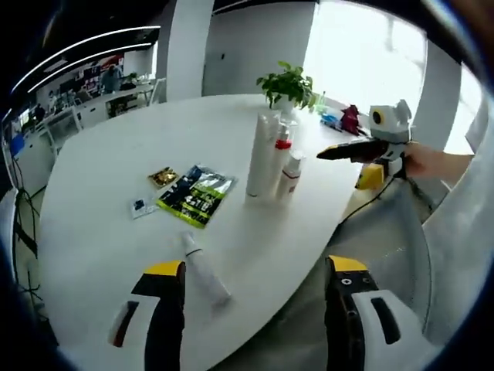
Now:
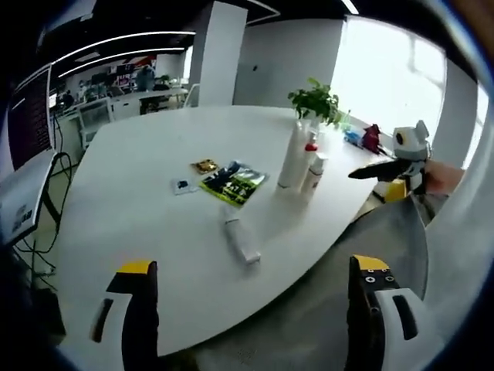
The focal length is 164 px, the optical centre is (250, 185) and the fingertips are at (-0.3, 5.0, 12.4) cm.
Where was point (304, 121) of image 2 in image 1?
[273, 112]
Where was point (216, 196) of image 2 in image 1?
[176, 216]
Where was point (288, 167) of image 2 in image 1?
[256, 171]
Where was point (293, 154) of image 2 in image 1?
[262, 155]
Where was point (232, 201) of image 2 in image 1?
[194, 220]
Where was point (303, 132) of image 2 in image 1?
[273, 126]
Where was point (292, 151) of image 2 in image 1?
[260, 153]
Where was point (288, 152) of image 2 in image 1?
[255, 154]
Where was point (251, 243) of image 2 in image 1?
[218, 277]
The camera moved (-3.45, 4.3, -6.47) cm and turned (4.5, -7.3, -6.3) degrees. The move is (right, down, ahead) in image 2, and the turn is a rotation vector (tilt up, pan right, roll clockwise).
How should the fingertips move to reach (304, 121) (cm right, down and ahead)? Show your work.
In image 1: (273, 112)
Lens distortion: too large to triangulate
Estimated depth: about 29.0 cm
Right of the camera: about 10.5 cm
Down from the camera: about -12.4 cm
From the fingertips = (right, down, depth) - fingertips = (10.5, -12.4, 29.0) - (-0.3, 5.0, 12.4) = (10.8, -17.4, 16.6) cm
Would the fingertips close on that exact spot? no
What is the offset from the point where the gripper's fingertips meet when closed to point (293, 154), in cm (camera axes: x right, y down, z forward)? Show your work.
In image 1: (262, 155)
Lens distortion: too large to triangulate
Estimated depth: about 31.7 cm
Right of the camera: about 8.6 cm
Down from the camera: about -6.3 cm
From the fingertips = (right, down, depth) - fingertips = (8.6, -6.3, 31.7) - (-0.3, 5.0, 12.4) = (8.9, -11.3, 19.3) cm
Would the fingertips close on that exact spot? no
